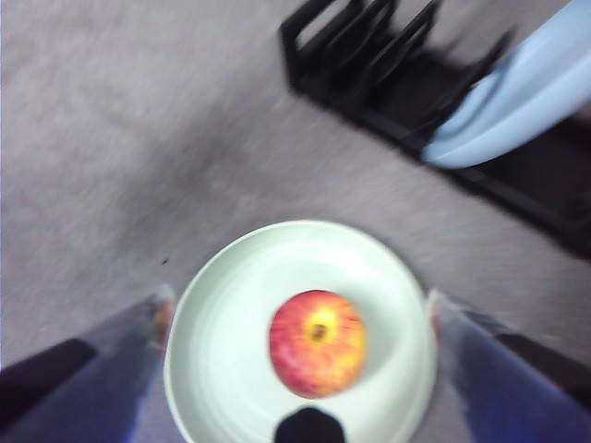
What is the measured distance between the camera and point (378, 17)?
1.338 feet

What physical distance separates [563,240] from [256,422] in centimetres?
28.0

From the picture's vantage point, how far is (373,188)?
389 mm

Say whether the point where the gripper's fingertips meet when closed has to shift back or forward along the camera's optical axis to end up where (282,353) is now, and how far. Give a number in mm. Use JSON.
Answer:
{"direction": "forward", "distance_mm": 133}

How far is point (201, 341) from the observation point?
33.0cm

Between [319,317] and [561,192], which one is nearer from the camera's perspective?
[319,317]

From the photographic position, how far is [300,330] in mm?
271

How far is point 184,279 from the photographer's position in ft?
1.202

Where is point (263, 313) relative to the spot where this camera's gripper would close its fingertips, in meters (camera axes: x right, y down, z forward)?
(-0.032, 0.051, 0.210)

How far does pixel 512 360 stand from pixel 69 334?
36.4 centimetres

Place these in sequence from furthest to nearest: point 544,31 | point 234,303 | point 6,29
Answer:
1. point 6,29
2. point 234,303
3. point 544,31

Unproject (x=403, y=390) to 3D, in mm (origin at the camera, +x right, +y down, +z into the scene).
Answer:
(74, 127, 310)

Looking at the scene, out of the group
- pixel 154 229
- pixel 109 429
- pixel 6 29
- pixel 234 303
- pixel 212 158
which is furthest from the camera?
pixel 6 29

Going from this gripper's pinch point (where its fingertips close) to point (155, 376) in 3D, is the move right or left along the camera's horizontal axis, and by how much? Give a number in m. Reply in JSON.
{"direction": "left", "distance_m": 0.038}

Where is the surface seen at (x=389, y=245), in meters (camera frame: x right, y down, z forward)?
(0.075, 0.022, 0.363)

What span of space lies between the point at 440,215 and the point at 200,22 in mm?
374

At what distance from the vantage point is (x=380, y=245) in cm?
36.3

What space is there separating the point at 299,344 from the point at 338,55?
0.871ft

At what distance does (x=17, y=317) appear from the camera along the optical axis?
0.365 metres

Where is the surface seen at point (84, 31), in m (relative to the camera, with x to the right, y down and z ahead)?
(-0.276, -0.239, 0.529)

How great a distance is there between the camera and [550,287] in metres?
0.333

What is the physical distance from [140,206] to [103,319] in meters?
0.110

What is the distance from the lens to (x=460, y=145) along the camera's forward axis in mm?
272

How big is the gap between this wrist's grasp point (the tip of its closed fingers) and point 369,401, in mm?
211

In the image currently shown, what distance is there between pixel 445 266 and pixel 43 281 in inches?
13.97

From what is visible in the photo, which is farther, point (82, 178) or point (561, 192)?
point (82, 178)
